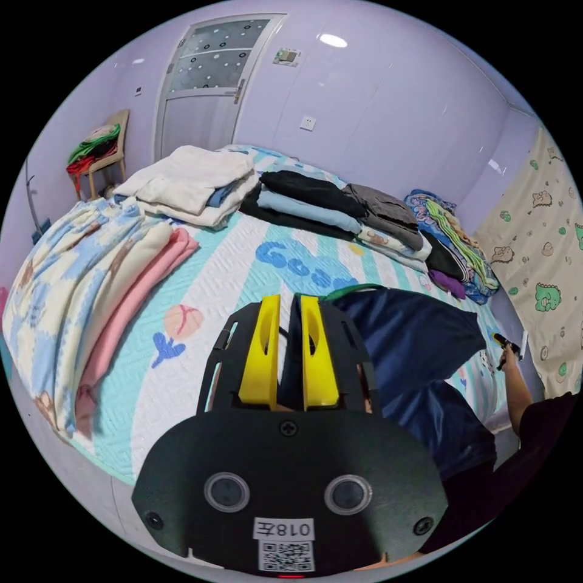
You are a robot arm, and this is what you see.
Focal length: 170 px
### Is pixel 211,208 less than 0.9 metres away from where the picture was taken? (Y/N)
Y

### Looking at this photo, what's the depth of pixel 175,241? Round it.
Looks like 29 centimetres.

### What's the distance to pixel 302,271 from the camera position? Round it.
It's about 42 centimetres away.

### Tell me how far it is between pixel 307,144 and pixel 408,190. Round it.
The distance is about 108 centimetres.

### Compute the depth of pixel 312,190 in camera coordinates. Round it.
51 centimetres from the camera.

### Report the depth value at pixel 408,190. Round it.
129 centimetres.

